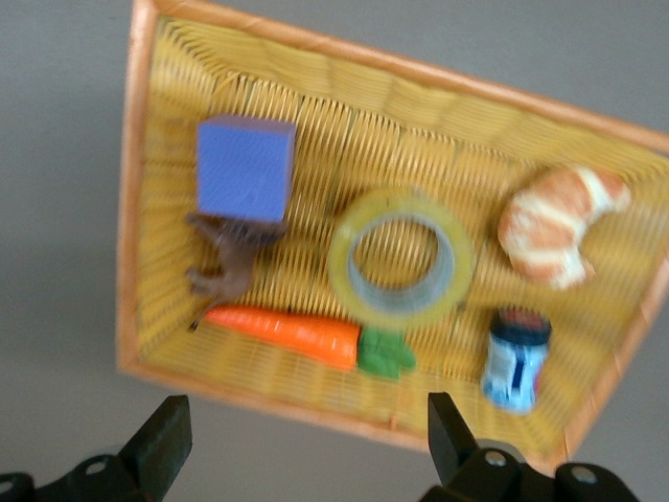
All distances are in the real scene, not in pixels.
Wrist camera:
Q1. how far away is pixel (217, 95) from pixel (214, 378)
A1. 0.229 metres.

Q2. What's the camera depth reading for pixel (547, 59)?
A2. 0.306 metres.

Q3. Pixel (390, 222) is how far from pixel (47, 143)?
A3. 0.302 metres.

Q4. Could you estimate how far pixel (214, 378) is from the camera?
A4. 0.340 metres.

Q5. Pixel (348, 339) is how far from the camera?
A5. 0.358 metres.

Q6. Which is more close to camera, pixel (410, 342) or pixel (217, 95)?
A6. Pixel (217, 95).

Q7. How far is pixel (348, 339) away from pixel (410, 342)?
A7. 0.066 metres.

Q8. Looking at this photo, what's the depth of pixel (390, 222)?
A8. 0.352 metres.

